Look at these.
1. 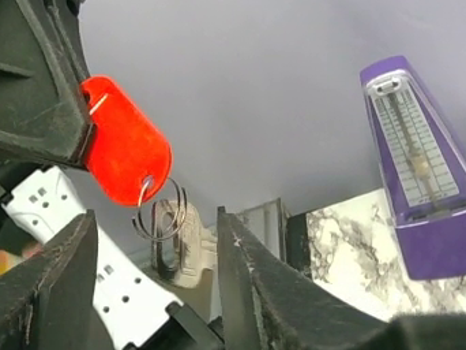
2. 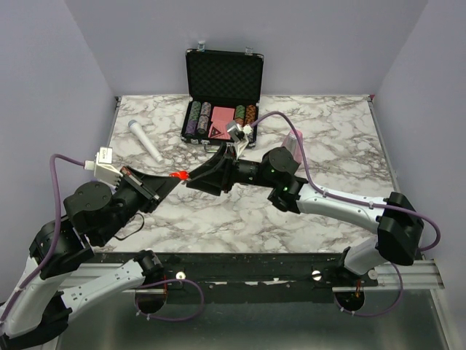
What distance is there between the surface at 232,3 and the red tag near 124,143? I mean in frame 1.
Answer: 442 mm
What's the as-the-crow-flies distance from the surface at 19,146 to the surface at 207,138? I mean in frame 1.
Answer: 511 mm
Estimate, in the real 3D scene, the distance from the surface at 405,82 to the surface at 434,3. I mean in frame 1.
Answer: 157 mm
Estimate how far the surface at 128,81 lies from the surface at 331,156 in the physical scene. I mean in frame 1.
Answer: 261 mm
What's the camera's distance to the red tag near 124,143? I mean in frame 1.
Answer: 143 mm
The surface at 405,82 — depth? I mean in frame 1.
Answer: 438 mm
